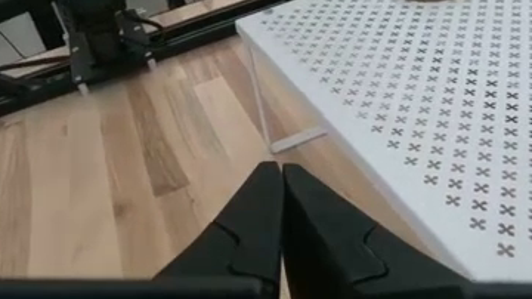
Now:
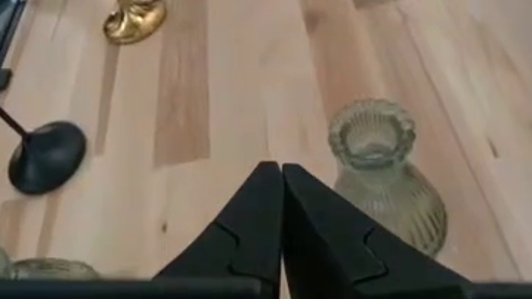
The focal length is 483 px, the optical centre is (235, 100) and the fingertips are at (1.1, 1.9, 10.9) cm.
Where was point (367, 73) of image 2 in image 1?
[161, 255]
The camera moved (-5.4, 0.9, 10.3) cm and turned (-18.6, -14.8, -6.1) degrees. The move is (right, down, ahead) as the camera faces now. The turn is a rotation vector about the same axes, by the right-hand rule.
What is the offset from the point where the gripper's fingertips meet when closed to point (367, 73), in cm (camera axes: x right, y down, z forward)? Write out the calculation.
Match in image 1: (161, 255)
Lens distortion: small
Without the rotation = (161, 255) rotated by (18.6, 14.8, 6.1) degrees = (281, 90)
Shift in x = 281 - 367 = -86 px
Pixels from centre = 281 - 235 = 46 px
Depth = (focal length * move right - pixels from centre * move ahead) / shift = (483 * (-5.4) - 46 * 10.3) / (-86) = (-2608.2 - 473.8) / (-86) = -3082 / (-86) = 35.8 cm
Right of the camera = (x - centre x) * depth / focal length = (367 - 235) * 35.8 / 483 = 9.8 cm
Down from the camera = (y - centre y) * depth / focal length = (73 - 100) * 35.8 / 483 = -2.0 cm
Offset = (right, down, depth) - fingertips = (9.8, -2.0, 35.8) - (1.1, 1.9, 10.9) = (8.7, -3.9, 24.9) cm
Between the fingers? no
